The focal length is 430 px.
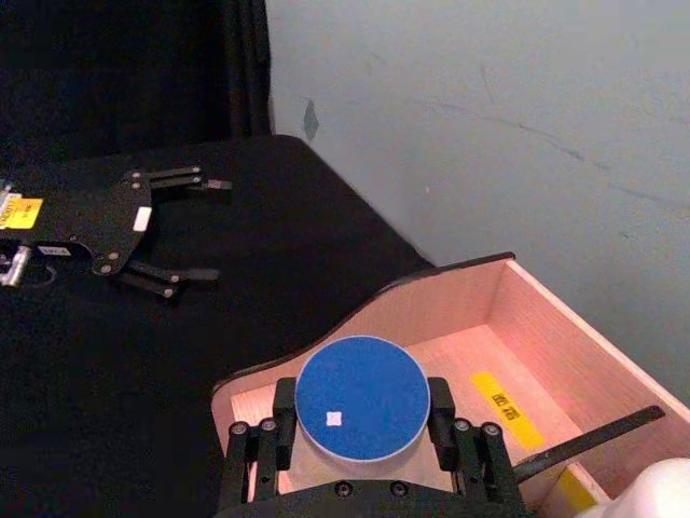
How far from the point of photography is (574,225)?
301mm

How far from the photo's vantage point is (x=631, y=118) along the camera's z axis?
24.8cm

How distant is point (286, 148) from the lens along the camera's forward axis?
736mm

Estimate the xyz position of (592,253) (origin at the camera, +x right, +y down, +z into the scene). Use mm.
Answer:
(174, -4, 293)

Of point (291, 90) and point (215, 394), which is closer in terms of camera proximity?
point (215, 394)

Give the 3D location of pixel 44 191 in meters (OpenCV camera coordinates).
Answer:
(-0.204, -0.046, 0.288)

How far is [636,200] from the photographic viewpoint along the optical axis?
0.257 meters

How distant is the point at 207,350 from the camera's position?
369mm

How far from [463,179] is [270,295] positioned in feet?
0.720

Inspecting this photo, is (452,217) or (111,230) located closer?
(111,230)

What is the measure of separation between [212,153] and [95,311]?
0.382 metres

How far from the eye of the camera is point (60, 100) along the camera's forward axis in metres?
0.710

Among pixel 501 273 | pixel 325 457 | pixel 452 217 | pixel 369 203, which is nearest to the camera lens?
pixel 325 457

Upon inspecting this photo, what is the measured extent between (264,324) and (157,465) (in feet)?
0.481

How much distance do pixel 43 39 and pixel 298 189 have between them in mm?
474

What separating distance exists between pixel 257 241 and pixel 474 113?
278mm

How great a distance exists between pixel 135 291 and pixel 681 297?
0.331 meters

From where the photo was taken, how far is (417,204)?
1.582 ft

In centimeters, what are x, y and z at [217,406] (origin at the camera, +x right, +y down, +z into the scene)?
(-6.9, 8.2, 23.5)

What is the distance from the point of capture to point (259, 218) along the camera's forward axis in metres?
0.548

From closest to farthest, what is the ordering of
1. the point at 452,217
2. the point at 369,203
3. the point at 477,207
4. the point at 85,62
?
the point at 477,207, the point at 452,217, the point at 369,203, the point at 85,62

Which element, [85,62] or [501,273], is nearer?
[501,273]

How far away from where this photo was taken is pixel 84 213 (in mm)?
284
